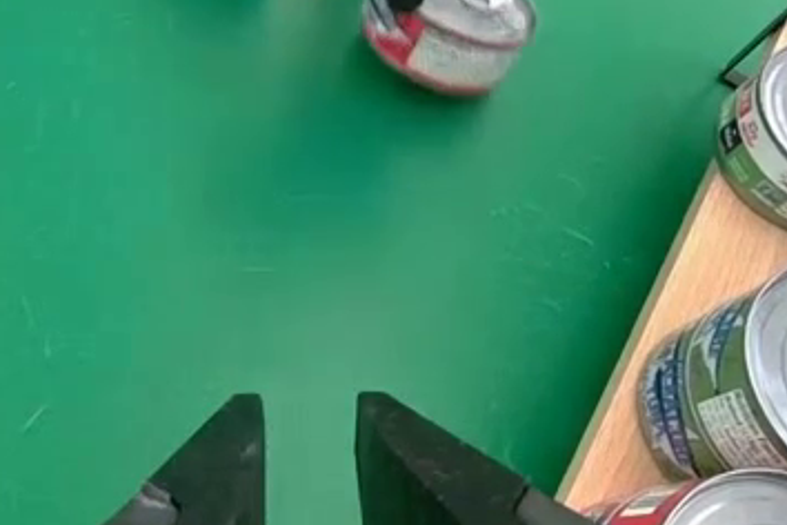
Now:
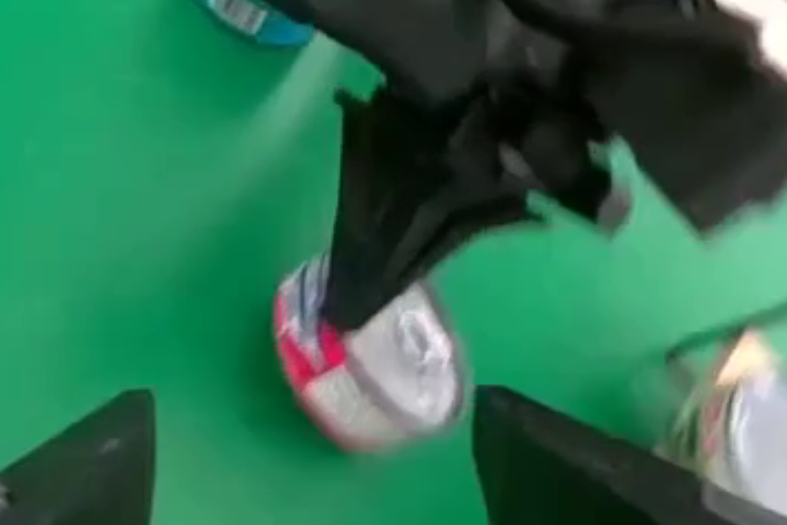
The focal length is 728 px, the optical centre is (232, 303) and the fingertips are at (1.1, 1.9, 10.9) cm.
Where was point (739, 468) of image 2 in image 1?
[781, 137]
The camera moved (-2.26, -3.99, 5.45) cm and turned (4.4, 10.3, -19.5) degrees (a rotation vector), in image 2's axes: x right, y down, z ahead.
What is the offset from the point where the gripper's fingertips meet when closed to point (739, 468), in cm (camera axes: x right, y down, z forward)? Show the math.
Same point in image 1: (781, 137)
Lens distortion: small
With the camera's turn undone = (781, 137) rotated by (-4.4, -10.3, 19.5) degrees = (610, 358)
Disparity in x = 610 - 739 = -129 px
Pixels from centre = 610 - 232 = 378 px
Depth = (focal length * move right - pixels from centre * move ahead) / disparity = (728 * (-2.26) - 378 * 5.45) / (-129) = (-1645.28 - 2060.1) / (-129) = -3705.38 / (-129) = 28.7 cm
Right of the camera ≈ 20.2 cm
Down from the camera ≈ 6.6 cm
From the fingertips = (right, down, depth) - fingertips = (20.2, 6.6, 28.7) - (1.1, 1.9, 10.9) = (19.1, 4.7, 17.8) cm
Would closing now pinch that exact spot? no
